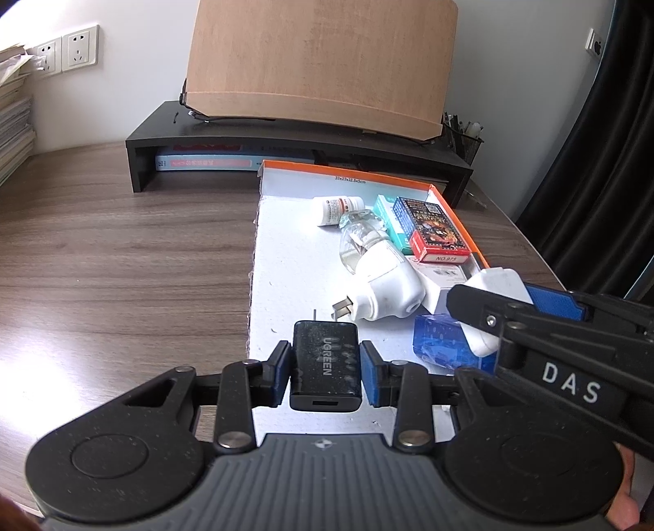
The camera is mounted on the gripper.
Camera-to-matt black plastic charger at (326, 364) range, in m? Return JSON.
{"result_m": 0.14}
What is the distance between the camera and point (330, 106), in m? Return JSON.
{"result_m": 0.36}
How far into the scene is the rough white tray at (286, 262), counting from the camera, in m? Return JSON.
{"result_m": 0.29}
